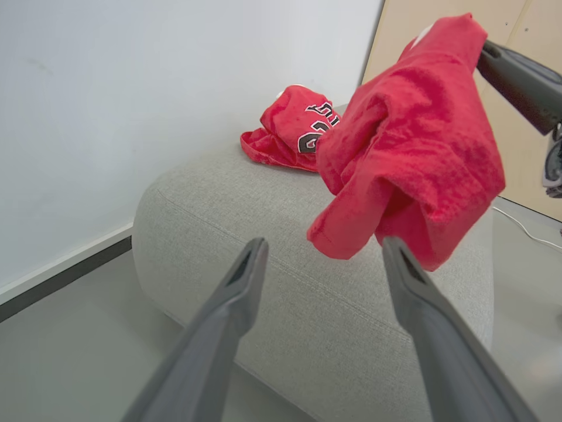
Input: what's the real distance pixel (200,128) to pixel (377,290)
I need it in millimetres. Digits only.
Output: 650
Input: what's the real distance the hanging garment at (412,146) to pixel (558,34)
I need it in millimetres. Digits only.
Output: 1490
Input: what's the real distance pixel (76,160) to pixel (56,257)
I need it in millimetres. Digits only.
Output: 208
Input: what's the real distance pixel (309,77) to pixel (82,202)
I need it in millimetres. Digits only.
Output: 882
